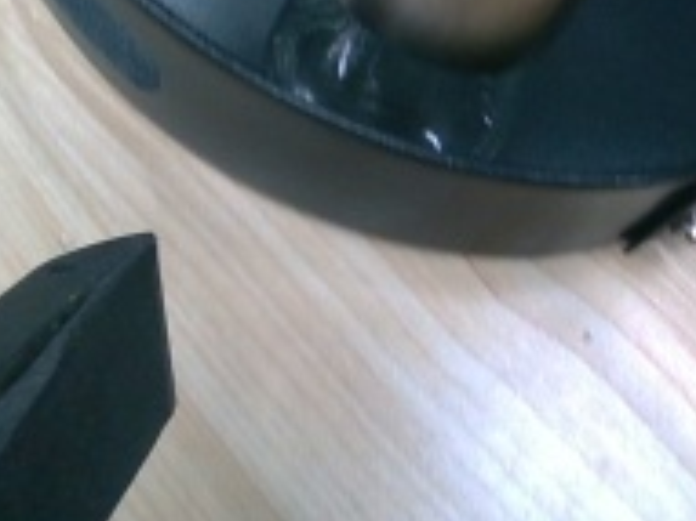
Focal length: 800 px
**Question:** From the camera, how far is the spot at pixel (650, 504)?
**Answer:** Its depth is about 17.8 cm.

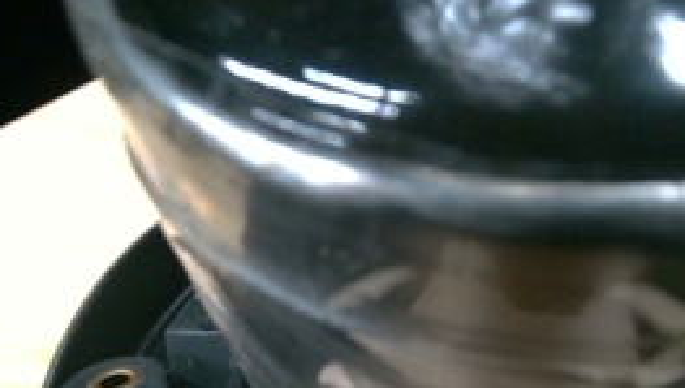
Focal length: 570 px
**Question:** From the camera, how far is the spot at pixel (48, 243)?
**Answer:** Its depth is about 33.4 cm.

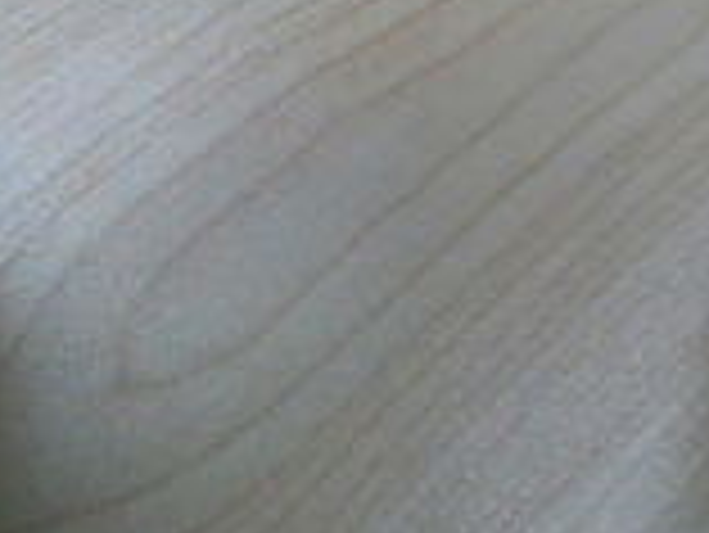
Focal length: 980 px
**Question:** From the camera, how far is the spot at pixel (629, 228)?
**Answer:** Its depth is about 13.7 cm.

